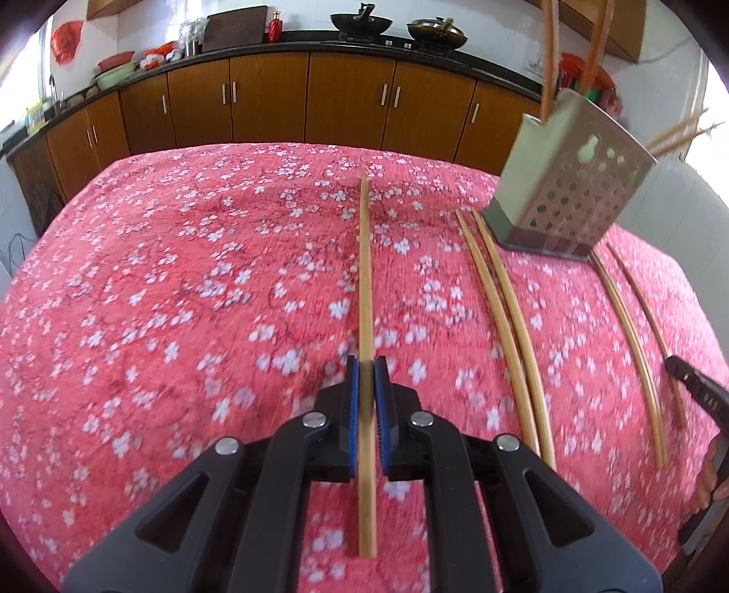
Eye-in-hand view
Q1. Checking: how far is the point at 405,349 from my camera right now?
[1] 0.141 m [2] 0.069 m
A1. [1]

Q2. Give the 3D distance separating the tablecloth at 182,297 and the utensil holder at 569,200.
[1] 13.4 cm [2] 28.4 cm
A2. [2]

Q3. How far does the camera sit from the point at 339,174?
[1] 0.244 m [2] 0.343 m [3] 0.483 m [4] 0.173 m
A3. [1]

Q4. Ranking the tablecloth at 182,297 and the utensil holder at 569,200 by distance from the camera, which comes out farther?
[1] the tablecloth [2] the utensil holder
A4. [2]

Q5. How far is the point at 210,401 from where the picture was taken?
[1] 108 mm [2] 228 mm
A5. [1]

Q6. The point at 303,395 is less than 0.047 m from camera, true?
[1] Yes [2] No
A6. [2]

